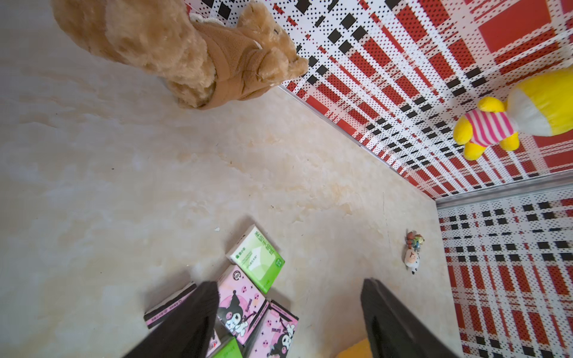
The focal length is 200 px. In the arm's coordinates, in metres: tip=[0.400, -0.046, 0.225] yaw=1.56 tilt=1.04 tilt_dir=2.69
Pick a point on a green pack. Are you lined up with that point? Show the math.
Green pack: at (253, 254)
Going straight down, the gripper lands at: (190, 280)
Offset right in the picture ≈ 0.072 m
Offset up in the picture ≈ 0.031 m
Picture right, in the arm's axes = (cos(yaw), sin(yaw)) = (cos(1.56), sin(1.56)) = (0.011, 1.000)
Picture up, in the arm's axes = (-sin(yaw), cos(yaw)) = (-1.000, 0.011)
Move = offset right × picture right + offset up × picture up = 0.072 × (0.011, 1.000) + 0.031 × (-1.000, 0.011) = (-0.030, 0.072) m
Target = tip + move = (0.400, -0.046) + (-0.030, 0.072) = (0.370, 0.026) m
Distance to move = √((-0.030)² + 0.072²) = 0.078 m
Lined up (within 0.02 m)? 0.078 ≥ 0.02, so no
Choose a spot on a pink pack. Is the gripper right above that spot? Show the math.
Pink pack: at (243, 303)
Going straight down, the gripper lands at: (190, 280)
Offset right in the picture ≈ 0.062 m
Offset up in the picture ≈ -0.025 m
Picture right, in the arm's axes = (cos(yaw), sin(yaw)) = (cos(1.56), sin(1.56)) = (0.011, 1.000)
Picture up, in the arm's axes = (-sin(yaw), cos(yaw)) = (-1.000, 0.011)
Move = offset right × picture right + offset up × picture up = 0.062 × (0.011, 1.000) + (-0.025) × (-1.000, 0.011) = (0.026, 0.062) m
Target = tip + move = (0.400, -0.046) + (0.026, 0.062) = (0.426, 0.016) m
Distance to move = √(0.026² + 0.062²) = 0.067 m
Lined up (within 0.02 m)? 0.067 ≥ 0.02, so no
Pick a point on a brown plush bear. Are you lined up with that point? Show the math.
Brown plush bear: at (218, 63)
Going straight down, the gripper lands at: (190, 280)
Offset right in the picture ≈ -0.033 m (measured parallel to the ground, though from here the point appears right of the landing spot)
Offset up in the picture ≈ 0.231 m
Picture right, in the arm's axes = (cos(yaw), sin(yaw)) = (cos(1.56), sin(1.56)) = (0.011, 1.000)
Picture up, in the arm's axes = (-sin(yaw), cos(yaw)) = (-1.000, 0.011)
Move = offset right × picture right + offset up × picture up = -0.033 × (0.011, 1.000) + 0.231 × (-1.000, 0.011) = (-0.231, -0.030) m
Target = tip + move = (0.400, -0.046) + (-0.231, -0.030) = (0.169, -0.076) m
Distance to move = √((-0.231)² + (-0.030)²) = 0.233 m
Lined up (within 0.02 m)? 0.233 ≥ 0.02, so no
